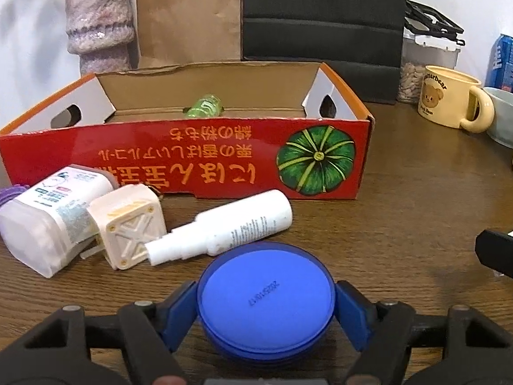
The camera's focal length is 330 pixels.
If the photo were flipped upside down, which of the green bottle at column 209, row 107 or the blue round lid would end up nearer the bottom edge? Answer in JSON.

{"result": "the green bottle"}

If this photo were converted to a disparity image with closer points shown lighter, which would be lighter, the blue round lid or the green bottle at column 209, row 107? Answer in JSON.

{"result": "the blue round lid"}

If the blue round lid and the green bottle at column 209, row 107 swapped places, would the blue round lid end up farther from the camera than it is now? Answer in JSON.

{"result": "yes"}

